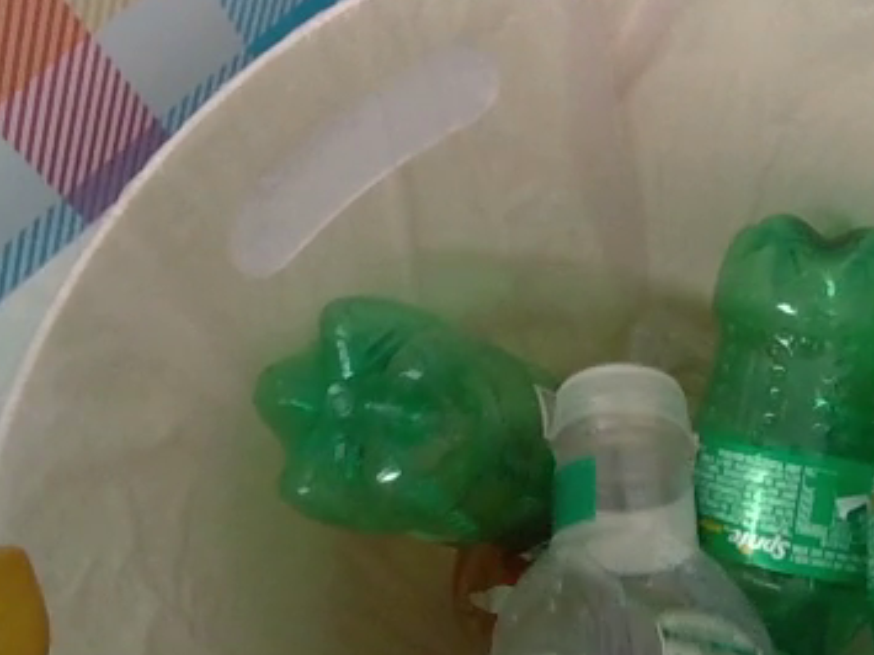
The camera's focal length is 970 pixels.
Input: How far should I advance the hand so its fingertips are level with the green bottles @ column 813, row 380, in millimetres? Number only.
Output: 156
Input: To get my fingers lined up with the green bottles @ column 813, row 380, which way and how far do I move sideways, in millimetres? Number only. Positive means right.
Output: 84
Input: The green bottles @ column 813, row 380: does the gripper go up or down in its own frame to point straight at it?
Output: down
